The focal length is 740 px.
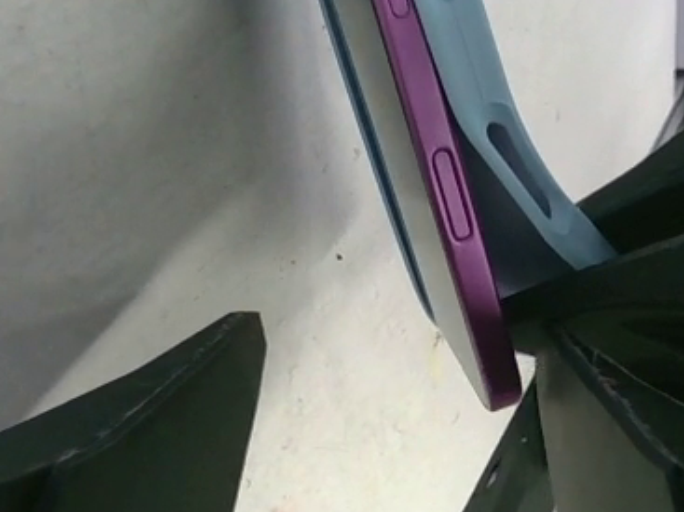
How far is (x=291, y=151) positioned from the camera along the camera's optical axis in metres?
0.203

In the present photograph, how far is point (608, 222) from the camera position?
14.0 cm

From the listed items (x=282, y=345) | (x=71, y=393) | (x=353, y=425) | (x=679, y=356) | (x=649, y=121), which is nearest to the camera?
(x=679, y=356)

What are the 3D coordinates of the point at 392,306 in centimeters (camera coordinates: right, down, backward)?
(1.8, 1.8, -26.1)

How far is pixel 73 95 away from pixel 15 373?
54 mm

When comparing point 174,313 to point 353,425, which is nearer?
point 174,313

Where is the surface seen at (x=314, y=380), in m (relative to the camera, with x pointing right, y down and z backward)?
(-0.008, 0.039, -0.229)

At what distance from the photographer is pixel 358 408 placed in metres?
0.254

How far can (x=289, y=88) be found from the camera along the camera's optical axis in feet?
0.649

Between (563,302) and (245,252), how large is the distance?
8.8cm

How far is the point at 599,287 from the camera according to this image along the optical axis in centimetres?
13.3

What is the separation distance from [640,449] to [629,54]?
44.3 cm

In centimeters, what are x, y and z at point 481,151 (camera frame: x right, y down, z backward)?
(2.6, -1.9, -13.3)

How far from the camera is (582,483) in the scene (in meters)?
0.111

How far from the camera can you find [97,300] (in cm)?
16.0

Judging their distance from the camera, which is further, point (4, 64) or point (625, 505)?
point (4, 64)

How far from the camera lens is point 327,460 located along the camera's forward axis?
0.243m

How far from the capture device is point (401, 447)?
11.28 inches

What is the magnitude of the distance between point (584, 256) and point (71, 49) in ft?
0.349

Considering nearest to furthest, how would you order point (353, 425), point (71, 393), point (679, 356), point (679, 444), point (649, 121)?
point (679, 444) → point (679, 356) → point (71, 393) → point (353, 425) → point (649, 121)

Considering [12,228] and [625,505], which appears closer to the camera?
[625,505]

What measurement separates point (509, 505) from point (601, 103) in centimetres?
24.3

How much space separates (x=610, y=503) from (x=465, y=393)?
0.237m
